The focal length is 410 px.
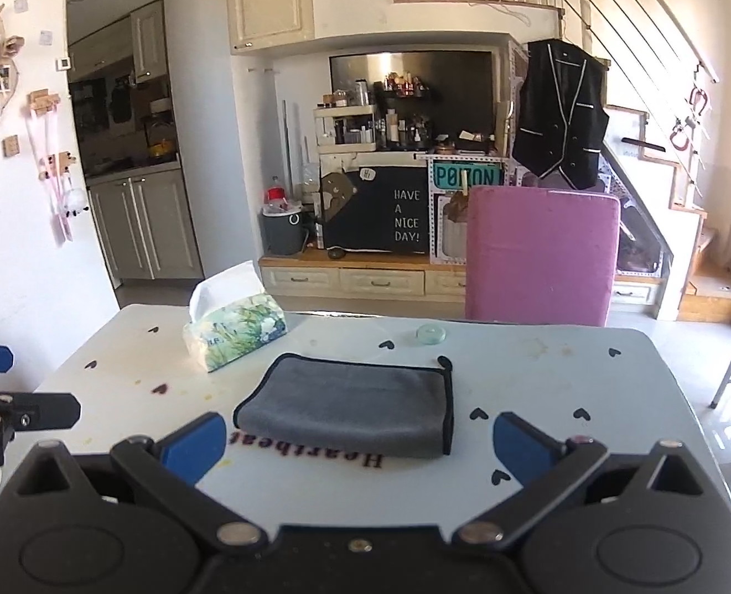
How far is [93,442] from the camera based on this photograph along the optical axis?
517 millimetres

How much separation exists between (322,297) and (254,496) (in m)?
2.011

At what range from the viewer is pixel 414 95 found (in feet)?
6.394

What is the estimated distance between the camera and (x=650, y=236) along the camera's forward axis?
1858mm

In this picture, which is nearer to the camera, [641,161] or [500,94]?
[641,161]

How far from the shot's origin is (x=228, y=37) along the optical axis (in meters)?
1.800

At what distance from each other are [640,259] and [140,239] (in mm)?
3195

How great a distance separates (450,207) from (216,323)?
63.42 inches

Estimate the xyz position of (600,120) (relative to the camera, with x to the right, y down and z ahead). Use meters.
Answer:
(1.117, -0.854, 1.601)

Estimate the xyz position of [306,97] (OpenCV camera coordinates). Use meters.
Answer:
(-0.372, -1.274, 2.383)

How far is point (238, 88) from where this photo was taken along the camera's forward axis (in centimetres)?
200.0

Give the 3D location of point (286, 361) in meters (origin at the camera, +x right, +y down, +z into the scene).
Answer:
(-0.131, 0.107, 0.670)

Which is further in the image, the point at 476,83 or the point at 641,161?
the point at 476,83

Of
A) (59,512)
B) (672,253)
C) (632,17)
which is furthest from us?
(672,253)

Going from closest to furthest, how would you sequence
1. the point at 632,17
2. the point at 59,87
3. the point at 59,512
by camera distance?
the point at 59,512 < the point at 59,87 < the point at 632,17

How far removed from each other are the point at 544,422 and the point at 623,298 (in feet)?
6.603

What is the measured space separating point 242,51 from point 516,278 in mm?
1828

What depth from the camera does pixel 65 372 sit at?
0.682m

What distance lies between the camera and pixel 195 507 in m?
0.060

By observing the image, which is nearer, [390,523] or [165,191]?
[390,523]

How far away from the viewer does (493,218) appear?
1.792m

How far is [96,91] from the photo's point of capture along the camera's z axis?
2.499 m

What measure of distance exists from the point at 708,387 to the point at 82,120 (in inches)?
185.87
